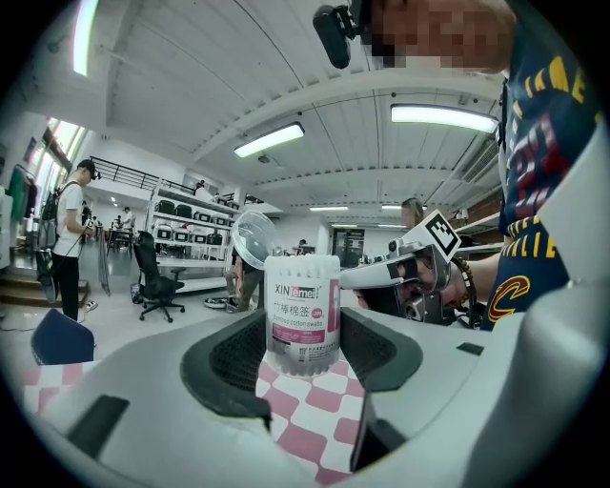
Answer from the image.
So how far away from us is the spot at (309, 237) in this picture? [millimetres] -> 5611 millimetres.
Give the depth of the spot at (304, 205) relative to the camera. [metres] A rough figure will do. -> 5.34 metres.
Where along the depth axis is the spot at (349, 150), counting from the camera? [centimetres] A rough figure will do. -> 216 centimetres.
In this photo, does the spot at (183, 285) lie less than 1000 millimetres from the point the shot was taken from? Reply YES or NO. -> NO.
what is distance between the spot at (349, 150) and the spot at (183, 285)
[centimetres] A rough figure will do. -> 336 centimetres.
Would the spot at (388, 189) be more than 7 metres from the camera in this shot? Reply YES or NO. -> NO.
